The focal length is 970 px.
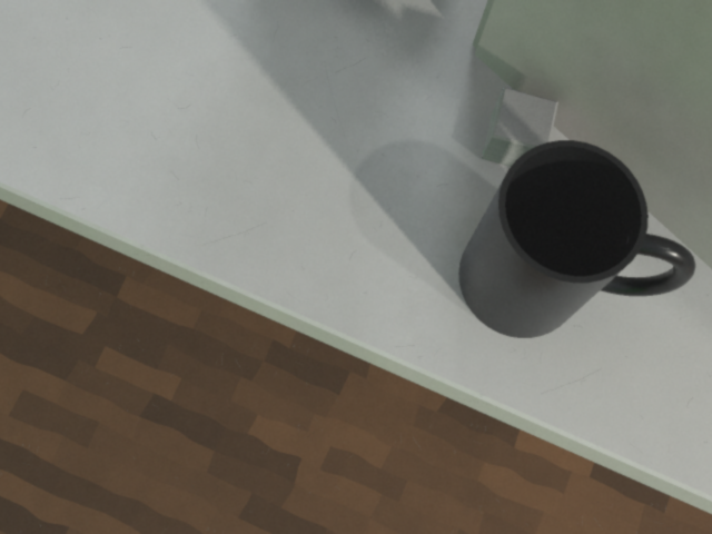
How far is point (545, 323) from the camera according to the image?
1.546 ft

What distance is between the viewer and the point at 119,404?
4.588 feet

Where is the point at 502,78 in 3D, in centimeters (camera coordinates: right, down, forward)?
(8.3, -10.6, 54.5)

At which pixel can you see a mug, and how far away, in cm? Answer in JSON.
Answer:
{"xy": [564, 234], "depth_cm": 50.7}

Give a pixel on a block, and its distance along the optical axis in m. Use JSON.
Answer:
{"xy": [517, 126], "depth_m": 0.504}

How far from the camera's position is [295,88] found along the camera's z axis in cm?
53.5

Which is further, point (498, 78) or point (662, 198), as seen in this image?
point (498, 78)

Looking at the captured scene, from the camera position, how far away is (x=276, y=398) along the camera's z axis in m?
1.42

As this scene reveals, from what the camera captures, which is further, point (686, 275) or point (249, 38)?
point (249, 38)

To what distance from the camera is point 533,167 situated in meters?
0.44

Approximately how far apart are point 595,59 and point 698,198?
0.09m

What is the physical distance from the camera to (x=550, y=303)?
0.44 m

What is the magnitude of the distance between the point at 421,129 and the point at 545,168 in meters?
0.10

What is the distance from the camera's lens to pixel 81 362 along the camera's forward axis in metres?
1.41

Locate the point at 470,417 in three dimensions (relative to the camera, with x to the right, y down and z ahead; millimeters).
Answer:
(168, 223, 1427)

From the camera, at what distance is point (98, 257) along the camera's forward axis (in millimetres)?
1462

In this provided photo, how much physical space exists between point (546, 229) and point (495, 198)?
0.10m

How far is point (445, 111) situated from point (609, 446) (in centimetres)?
20.0
